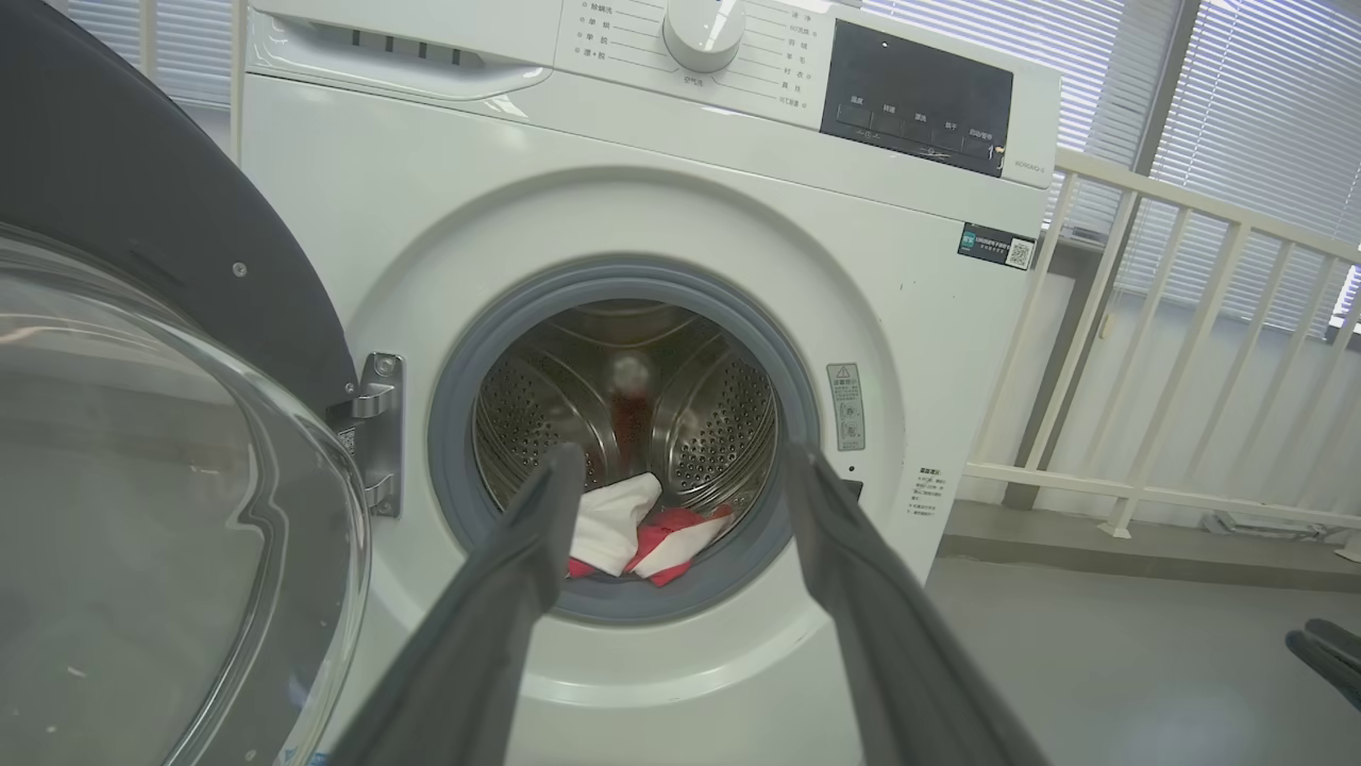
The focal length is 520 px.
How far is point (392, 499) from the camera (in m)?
0.431
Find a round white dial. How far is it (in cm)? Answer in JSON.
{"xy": [702, 33], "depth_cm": 33.9}
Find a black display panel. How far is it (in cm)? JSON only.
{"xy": [920, 97], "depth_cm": 38.0}
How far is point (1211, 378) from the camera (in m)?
1.473
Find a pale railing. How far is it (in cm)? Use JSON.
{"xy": [1193, 345], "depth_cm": 140.2}
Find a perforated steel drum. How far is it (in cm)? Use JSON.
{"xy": [702, 416], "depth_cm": 80.4}
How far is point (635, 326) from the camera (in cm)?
75.9
